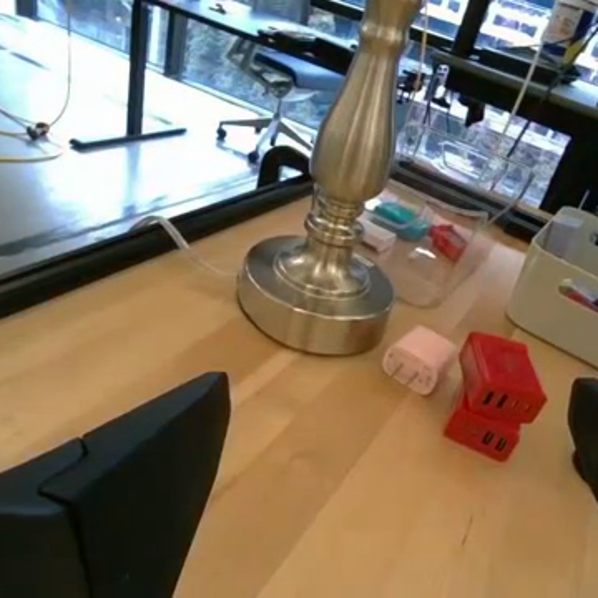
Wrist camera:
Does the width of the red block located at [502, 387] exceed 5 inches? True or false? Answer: False.
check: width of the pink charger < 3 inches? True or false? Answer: True.
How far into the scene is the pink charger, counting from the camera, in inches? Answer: 15.5 inches.
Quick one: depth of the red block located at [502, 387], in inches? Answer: 13.5 inches.
